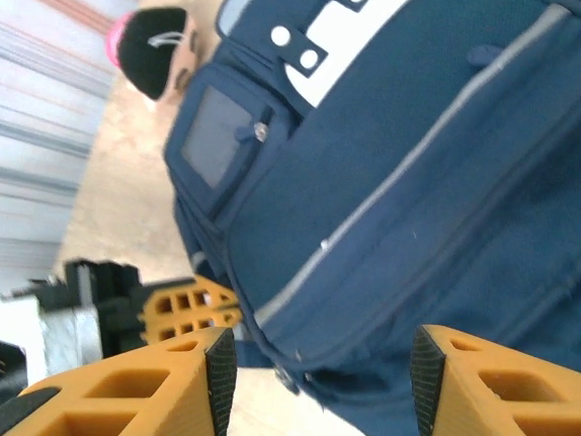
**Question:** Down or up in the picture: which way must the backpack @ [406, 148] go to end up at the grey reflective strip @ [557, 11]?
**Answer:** up

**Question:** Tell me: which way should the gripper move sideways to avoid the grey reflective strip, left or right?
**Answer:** left

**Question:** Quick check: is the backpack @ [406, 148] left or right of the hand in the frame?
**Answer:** right

